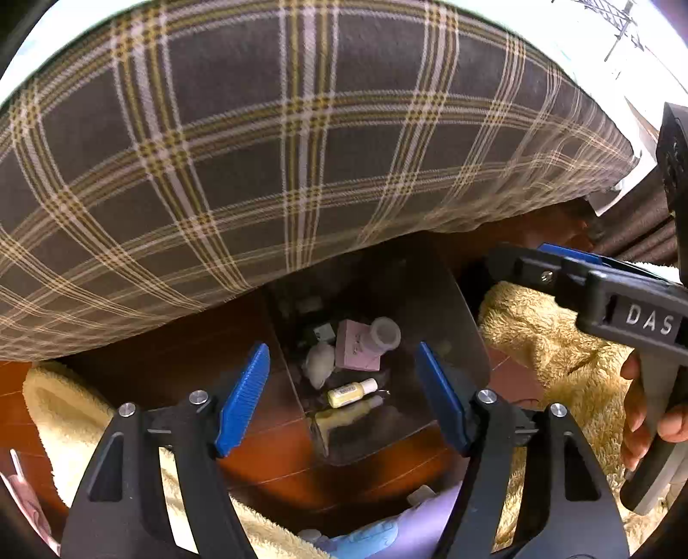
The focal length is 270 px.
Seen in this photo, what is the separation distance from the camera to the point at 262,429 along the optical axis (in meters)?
0.366

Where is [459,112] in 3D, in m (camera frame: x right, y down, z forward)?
(0.043, -0.062, 0.078)

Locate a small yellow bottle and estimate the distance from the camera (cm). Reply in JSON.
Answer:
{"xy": [351, 394], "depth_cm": 37.3}

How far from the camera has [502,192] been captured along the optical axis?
15.7 centimetres

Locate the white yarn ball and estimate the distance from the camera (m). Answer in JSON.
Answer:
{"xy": [320, 363], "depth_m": 0.387}

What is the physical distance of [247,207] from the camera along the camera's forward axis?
8.6cm

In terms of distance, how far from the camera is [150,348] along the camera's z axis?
1.082 ft

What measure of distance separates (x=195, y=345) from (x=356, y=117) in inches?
15.75

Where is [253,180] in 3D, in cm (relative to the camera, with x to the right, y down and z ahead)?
(-2.9, -3.0, 7.6)

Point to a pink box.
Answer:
[357,353]

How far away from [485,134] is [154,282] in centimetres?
16.2

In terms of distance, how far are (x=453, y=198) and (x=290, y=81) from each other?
0.114m

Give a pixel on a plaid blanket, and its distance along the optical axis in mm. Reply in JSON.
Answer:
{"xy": [280, 151], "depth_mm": 70}

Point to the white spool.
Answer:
(385,333)

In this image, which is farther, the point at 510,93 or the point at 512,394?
the point at 512,394

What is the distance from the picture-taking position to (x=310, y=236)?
0.121 meters

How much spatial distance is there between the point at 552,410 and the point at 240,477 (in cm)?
46.6

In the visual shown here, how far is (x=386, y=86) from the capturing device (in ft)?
0.203

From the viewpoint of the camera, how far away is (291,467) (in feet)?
1.154

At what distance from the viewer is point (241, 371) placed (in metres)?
0.092

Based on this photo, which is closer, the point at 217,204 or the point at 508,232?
the point at 217,204

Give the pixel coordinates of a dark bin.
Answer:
[469,327]

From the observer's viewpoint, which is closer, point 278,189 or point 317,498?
point 278,189
